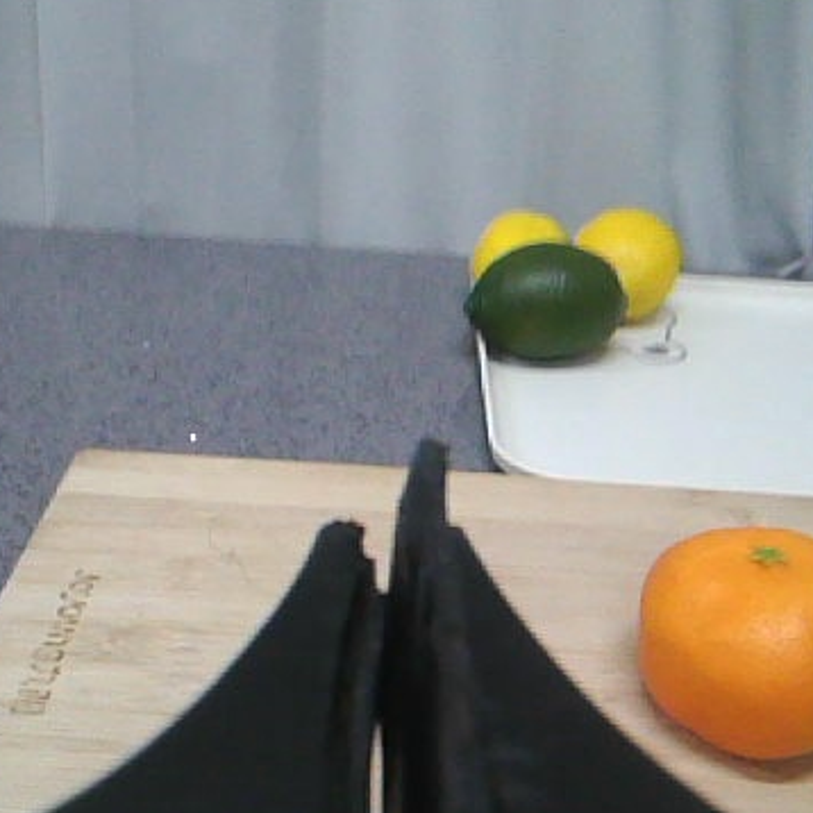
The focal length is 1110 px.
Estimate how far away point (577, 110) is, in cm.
73.7
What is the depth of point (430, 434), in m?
0.540
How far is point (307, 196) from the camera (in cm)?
76.5
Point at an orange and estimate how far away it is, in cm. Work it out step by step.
Pixel: (761, 627)
Opposite edges: (763, 527), (763, 759)
Apparent size = 759 - 527 = 232 px
Actual size ≈ 6.9 cm
Distance = focal length · actual size / apparent size = 1110 · 6.9 / 232 = 33.0 cm
